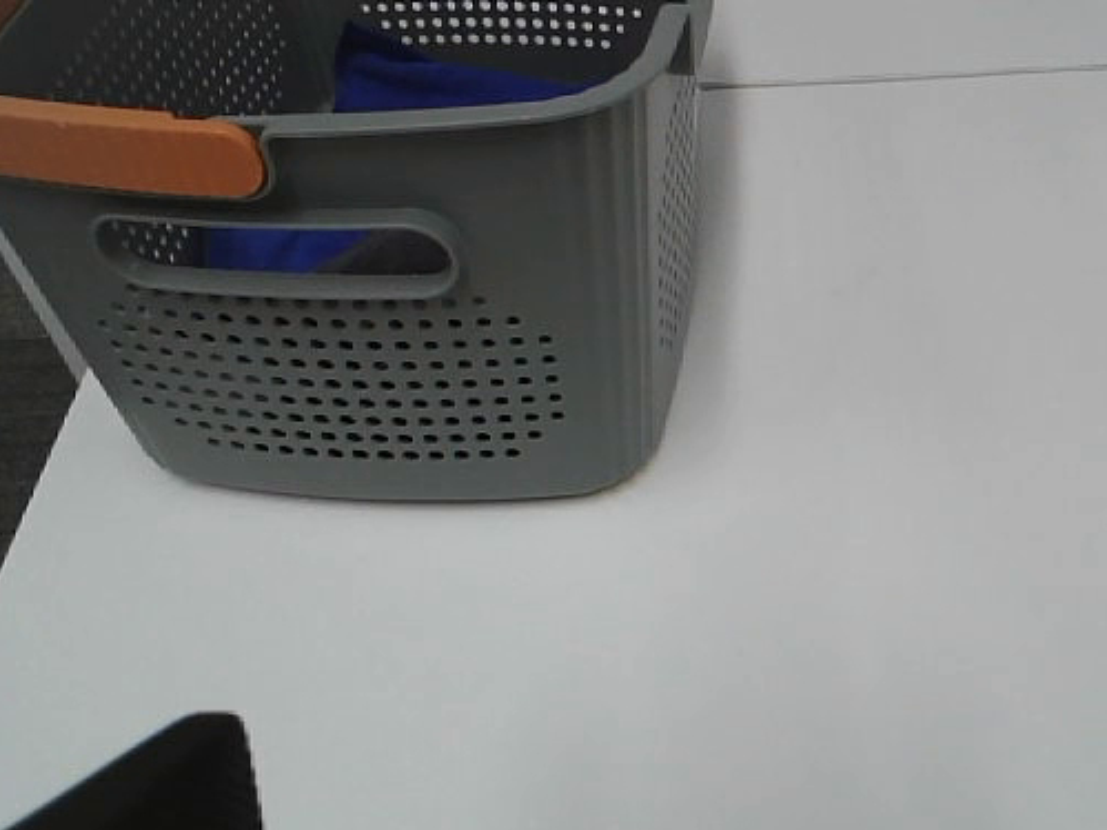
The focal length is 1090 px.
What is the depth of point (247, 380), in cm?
42.0
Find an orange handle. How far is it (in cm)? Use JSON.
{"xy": [114, 145], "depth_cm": 33.1}
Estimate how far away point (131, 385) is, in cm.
43.3
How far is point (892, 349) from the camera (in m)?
0.539
